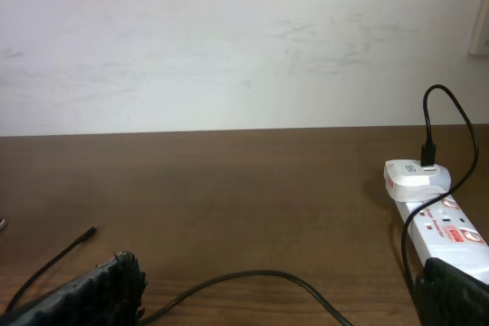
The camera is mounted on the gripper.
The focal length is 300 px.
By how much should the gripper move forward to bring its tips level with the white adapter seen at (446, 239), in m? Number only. 0.166
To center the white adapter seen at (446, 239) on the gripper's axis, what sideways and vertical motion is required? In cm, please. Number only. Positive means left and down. [-16.5, 12.3]
